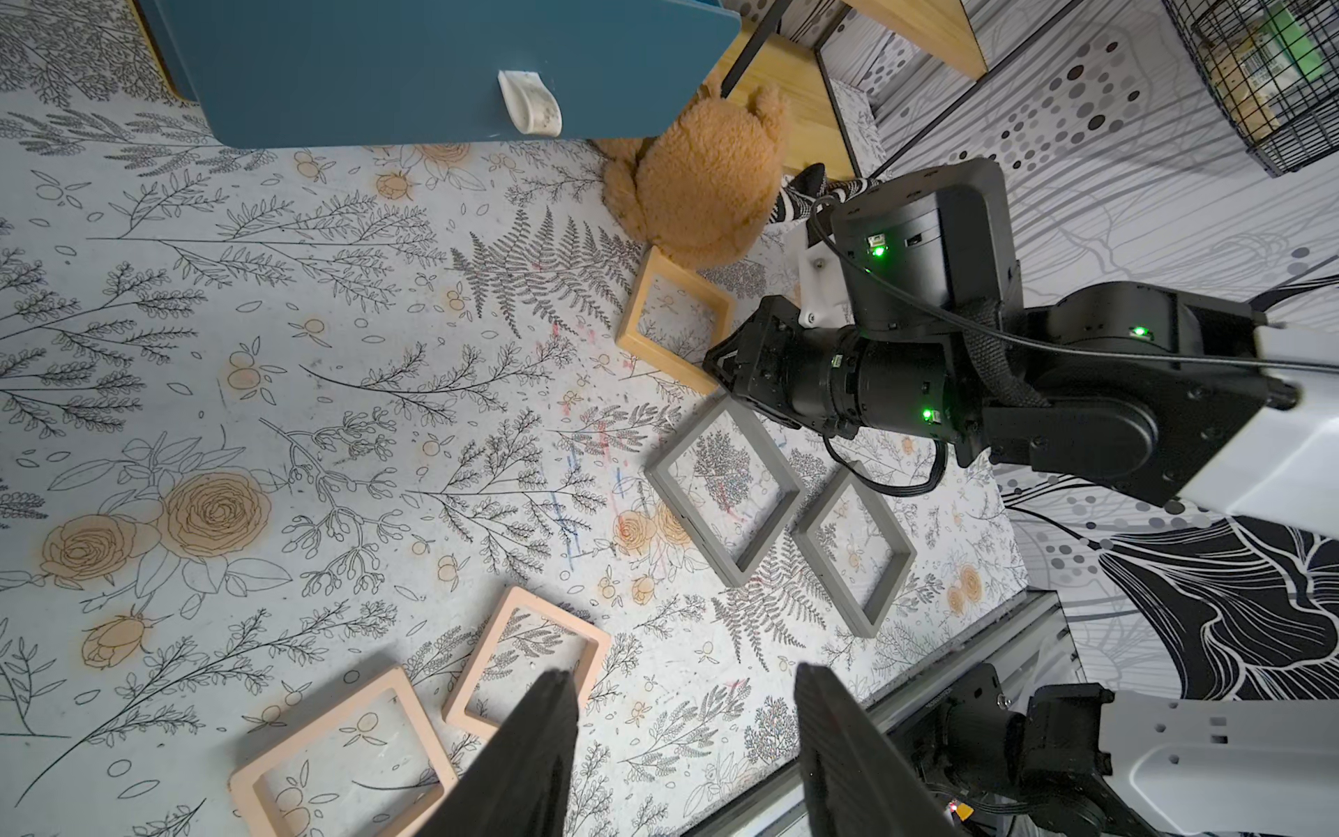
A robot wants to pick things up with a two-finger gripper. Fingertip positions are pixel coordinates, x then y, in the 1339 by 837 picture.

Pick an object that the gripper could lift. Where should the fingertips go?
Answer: [[485, 762], [567, 596]]

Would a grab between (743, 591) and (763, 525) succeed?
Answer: No

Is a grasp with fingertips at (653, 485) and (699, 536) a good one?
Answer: No

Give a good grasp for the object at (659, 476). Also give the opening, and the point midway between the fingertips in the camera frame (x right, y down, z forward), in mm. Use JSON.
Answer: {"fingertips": [[646, 515], [704, 506]], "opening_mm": 52, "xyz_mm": [0, 65, 358]}

